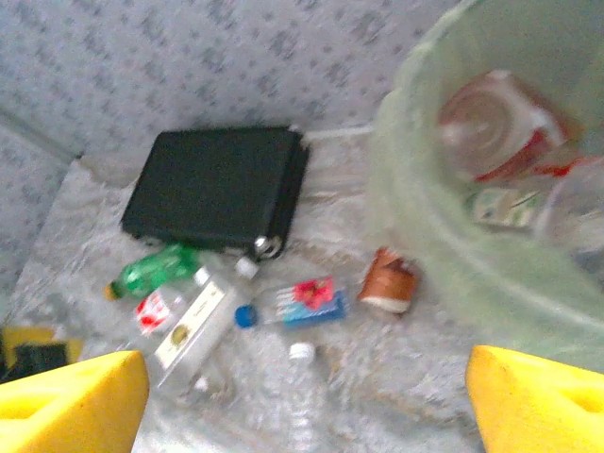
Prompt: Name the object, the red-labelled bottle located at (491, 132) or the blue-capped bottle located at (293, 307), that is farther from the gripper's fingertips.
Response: the blue-capped bottle

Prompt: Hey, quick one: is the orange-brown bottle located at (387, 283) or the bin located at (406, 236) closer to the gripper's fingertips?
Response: the bin

